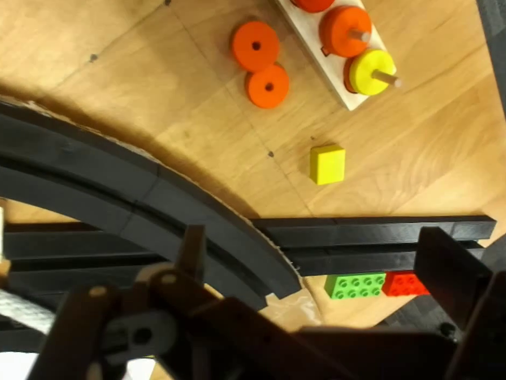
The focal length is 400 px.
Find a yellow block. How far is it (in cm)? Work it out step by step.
Position in the image: (328, 164)
Edges: (327, 184), (328, 145)
Apparent size = √((328 − 327)² + (184 − 145)²) = 39 px
Actual size ≈ 3.8 cm
Distance = focal length × actual size / apparent size = 400 × 3.8 / 39 = 39.0 cm
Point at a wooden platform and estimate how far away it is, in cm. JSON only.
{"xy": [335, 71], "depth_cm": 33.3}
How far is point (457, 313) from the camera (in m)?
0.133
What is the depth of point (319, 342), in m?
0.091
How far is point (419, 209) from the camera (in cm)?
45.4
